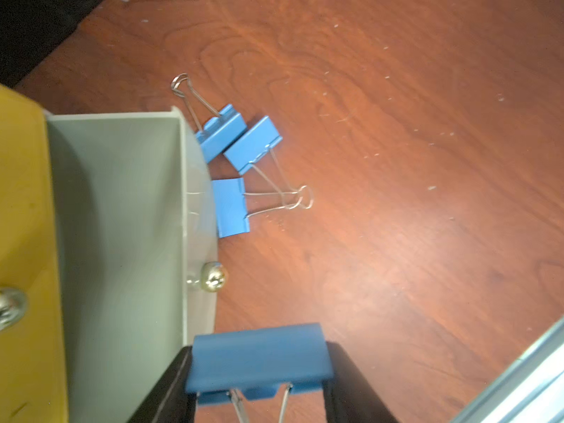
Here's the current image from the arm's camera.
* **lens-to-blue binder clip at (258, 357) distance:** 7.6 centimetres
* **shallower of the spot at pixel (454, 40) and the spot at pixel (6, 230):** the spot at pixel (6, 230)
* **distance camera to the spot at pixel (485, 39):** 22.4 centimetres
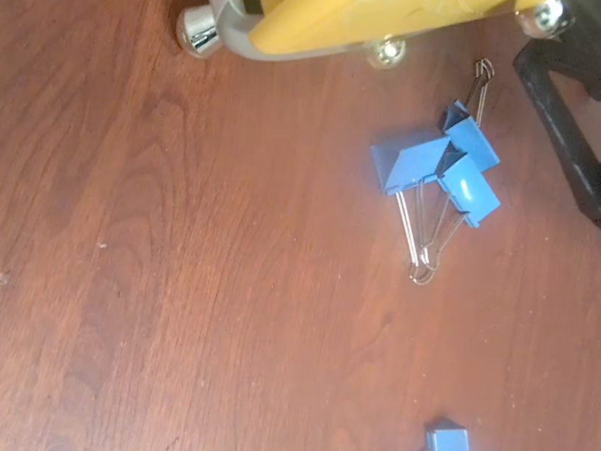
* **lens-to-spot at pixel (79, 202) distance:** 22.3 centimetres
* **shallower of the spot at pixel (80, 131) and the spot at pixel (258, 219):** the spot at pixel (80, 131)
* **distance camera to the spot at pixel (80, 1):** 22.4 centimetres
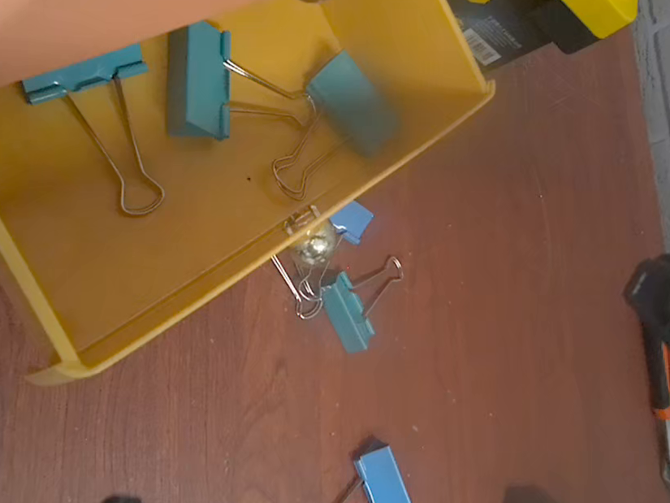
* **lens-to-spot at pixel (607, 344) distance:** 59.9 centimetres
* **shallower of the spot at pixel (141, 63) and the lone blue clip at (386, 491):** the spot at pixel (141, 63)
* **distance camera to the spot at pixel (203, 353):** 34.9 centimetres
